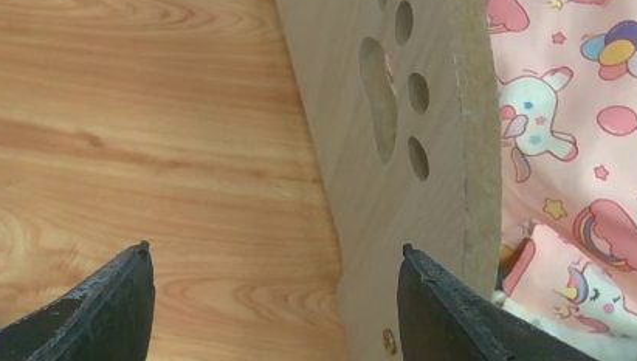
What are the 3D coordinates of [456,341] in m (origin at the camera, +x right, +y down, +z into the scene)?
(0.020, 0.024, 0.101)

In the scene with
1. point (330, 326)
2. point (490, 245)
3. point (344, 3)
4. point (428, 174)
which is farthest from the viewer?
point (330, 326)

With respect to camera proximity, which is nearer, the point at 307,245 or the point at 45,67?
the point at 307,245

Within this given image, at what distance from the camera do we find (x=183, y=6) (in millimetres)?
494

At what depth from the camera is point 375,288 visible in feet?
1.03

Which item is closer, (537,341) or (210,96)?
(537,341)

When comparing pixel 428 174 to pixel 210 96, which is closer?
pixel 428 174

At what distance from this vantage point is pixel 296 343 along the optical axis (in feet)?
1.30

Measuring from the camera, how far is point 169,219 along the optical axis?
1.380 feet

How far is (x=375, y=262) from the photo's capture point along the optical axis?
0.31 metres

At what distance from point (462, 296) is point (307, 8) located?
0.27 metres

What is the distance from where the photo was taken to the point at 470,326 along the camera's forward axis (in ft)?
0.33

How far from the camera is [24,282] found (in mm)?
393

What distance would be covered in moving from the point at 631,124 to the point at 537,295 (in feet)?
0.28

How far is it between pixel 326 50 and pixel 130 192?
171 mm

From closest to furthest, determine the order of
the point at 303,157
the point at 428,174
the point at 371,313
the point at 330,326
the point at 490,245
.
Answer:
the point at 490,245 → the point at 428,174 → the point at 371,313 → the point at 330,326 → the point at 303,157

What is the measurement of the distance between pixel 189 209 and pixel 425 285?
1.048 feet

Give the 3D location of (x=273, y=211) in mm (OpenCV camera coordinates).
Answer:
(-30, 20, 431)

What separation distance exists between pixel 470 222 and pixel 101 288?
4.90 inches

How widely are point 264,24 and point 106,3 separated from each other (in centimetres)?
11.8

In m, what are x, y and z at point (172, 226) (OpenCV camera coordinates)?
(-0.092, 0.029, 0.419)

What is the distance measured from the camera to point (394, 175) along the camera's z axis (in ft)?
0.86

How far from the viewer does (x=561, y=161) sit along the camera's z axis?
0.976 ft
